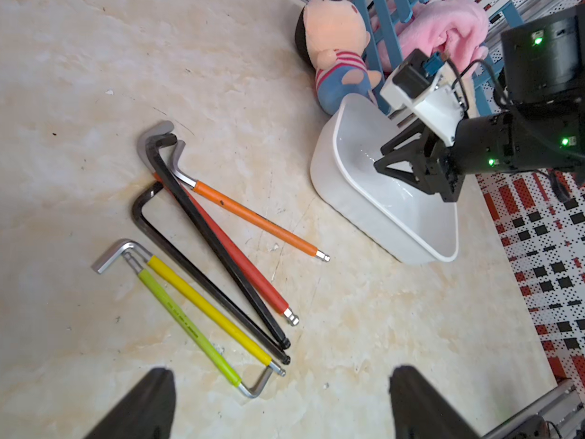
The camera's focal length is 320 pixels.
From where the picture was taken, pixel (571, 245) is about 67.4 centimeters away.
Pixel (538, 185) lies at roughly 72.8 centimeters from the camera.
Measured point to point, pixel (571, 245) and pixel (251, 70) are 70.5 centimeters apart.
Behind pixel (105, 331), at a greater camera distance, sits pixel (213, 152), by 11.6 centimeters.
